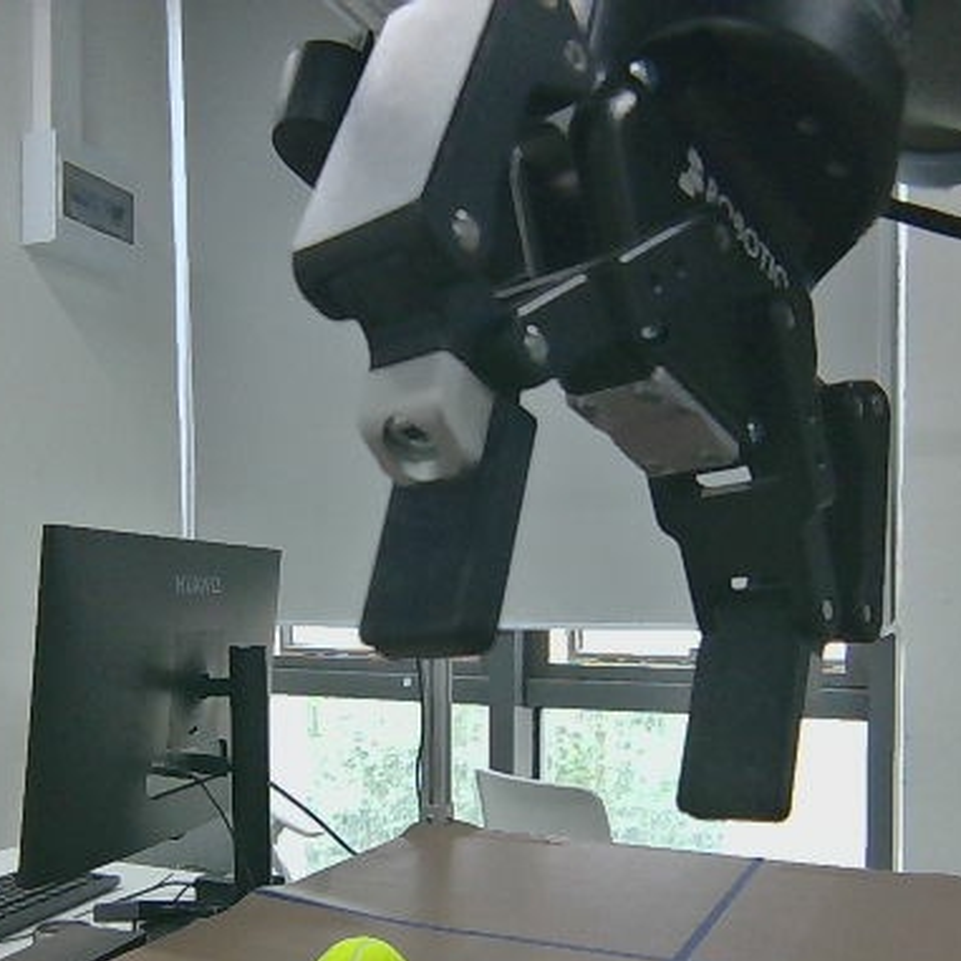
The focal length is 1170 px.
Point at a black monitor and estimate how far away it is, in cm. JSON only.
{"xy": [152, 636], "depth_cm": 117.2}
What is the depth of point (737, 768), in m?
0.229
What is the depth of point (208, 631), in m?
1.290
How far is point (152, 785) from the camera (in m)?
1.186
